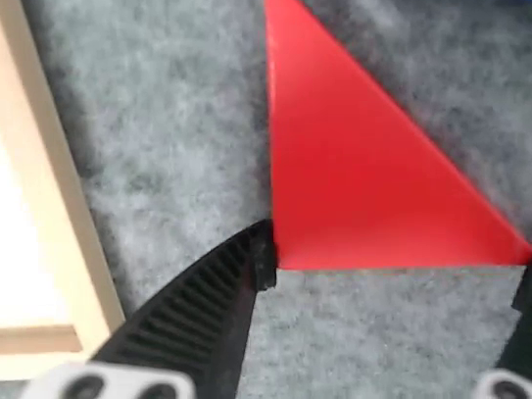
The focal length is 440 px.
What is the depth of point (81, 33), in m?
0.10
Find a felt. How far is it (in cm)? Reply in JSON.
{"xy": [146, 16], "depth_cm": 9.8}
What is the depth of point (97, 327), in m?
0.12
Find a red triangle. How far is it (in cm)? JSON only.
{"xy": [368, 195], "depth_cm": 10.2}
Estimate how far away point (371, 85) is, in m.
0.09
